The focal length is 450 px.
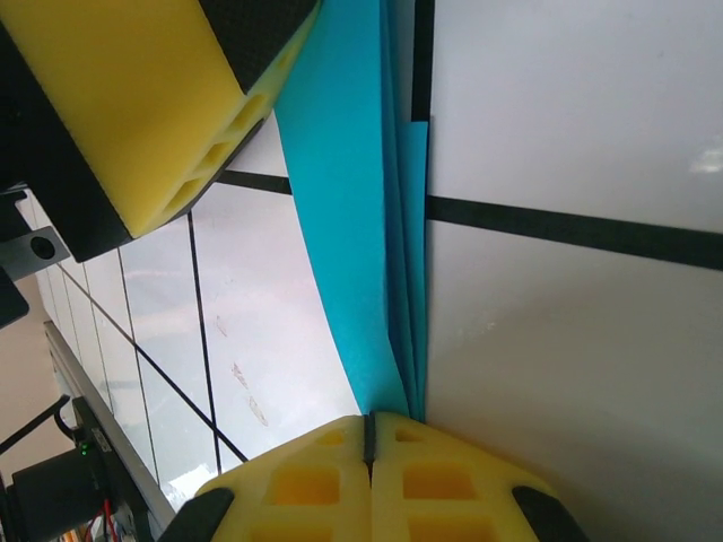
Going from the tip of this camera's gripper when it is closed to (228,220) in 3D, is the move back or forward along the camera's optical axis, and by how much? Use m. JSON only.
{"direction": "forward", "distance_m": 0.037}

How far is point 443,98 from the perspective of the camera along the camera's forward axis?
0.068m

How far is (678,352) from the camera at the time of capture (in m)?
0.052

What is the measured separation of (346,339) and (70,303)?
1.286 ft

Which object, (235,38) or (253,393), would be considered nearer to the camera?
(235,38)

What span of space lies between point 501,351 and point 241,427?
11.5 cm

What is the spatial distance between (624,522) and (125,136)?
0.102 metres

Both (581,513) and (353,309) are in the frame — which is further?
(353,309)

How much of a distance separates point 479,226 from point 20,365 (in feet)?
2.364

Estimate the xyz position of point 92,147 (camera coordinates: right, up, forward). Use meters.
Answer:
(-0.051, 0.024, 0.083)

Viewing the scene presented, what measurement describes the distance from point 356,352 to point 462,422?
0.026m

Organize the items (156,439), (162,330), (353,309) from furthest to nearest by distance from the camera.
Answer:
(156,439) → (162,330) → (353,309)

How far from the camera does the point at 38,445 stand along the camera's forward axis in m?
0.636

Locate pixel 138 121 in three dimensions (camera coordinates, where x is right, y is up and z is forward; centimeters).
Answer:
(-4.1, 2.8, 8.1)

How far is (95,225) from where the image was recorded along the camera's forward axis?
0.299 ft

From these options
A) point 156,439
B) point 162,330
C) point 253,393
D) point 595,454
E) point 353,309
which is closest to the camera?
point 595,454

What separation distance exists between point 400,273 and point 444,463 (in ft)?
0.105

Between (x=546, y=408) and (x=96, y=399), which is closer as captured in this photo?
(x=546, y=408)

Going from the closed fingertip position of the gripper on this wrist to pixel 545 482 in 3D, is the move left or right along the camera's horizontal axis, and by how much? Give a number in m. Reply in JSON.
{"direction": "right", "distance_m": 0.026}

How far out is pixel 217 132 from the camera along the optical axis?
0.082 m

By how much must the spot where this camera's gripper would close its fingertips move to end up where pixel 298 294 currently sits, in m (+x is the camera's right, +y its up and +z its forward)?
(-0.017, 0.030, 0.017)

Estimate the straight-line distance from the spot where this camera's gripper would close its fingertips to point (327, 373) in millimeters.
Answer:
21

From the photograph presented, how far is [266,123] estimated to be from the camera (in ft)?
0.344

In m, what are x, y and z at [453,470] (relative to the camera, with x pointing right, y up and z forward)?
(0.015, -0.031, 0.070)

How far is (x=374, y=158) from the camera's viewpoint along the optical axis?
0.250 ft

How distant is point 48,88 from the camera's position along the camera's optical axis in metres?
0.077

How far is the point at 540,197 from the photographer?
6.0 centimetres
